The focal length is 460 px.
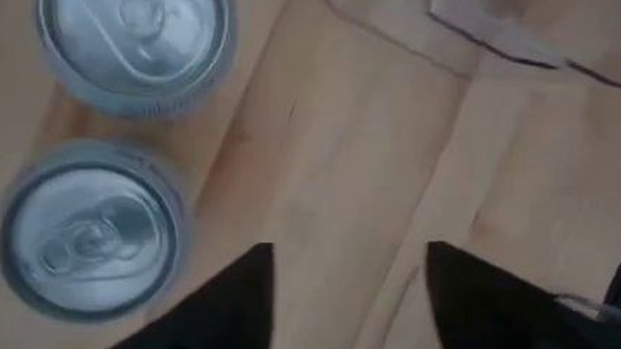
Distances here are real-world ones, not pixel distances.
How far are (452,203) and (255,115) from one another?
0.153 metres

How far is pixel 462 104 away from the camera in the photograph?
1.046ft

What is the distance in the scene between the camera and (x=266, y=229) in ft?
0.942

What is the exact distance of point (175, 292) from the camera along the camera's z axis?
27.4 cm

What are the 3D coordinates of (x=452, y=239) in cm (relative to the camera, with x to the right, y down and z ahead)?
(10.2, 4.6, 33.0)

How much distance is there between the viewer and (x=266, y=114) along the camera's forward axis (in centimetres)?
27.9

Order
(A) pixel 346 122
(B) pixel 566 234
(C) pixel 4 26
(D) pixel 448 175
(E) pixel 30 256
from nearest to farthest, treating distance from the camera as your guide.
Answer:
(E) pixel 30 256 → (C) pixel 4 26 → (A) pixel 346 122 → (D) pixel 448 175 → (B) pixel 566 234

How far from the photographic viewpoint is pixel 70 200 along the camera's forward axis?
14.2 cm

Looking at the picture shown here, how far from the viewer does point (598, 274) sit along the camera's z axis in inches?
14.82

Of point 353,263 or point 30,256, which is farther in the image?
point 353,263

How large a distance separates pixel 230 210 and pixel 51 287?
140 millimetres

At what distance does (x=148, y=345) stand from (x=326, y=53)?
24.8 cm

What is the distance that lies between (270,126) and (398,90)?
89mm

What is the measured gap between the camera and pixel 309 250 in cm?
29.7

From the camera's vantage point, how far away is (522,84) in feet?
1.089

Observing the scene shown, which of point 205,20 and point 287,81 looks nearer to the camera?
point 205,20

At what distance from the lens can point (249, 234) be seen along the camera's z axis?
28.4cm

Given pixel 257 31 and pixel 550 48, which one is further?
pixel 550 48

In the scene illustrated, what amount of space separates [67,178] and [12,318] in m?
0.161

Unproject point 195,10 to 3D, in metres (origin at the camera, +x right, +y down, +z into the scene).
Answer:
(-0.037, -0.053, 0.148)

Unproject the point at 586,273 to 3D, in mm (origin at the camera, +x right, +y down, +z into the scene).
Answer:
(223, 80, 372)

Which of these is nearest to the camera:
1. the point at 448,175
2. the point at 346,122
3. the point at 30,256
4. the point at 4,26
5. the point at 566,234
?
the point at 30,256

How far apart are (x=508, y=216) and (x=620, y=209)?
0.111 m
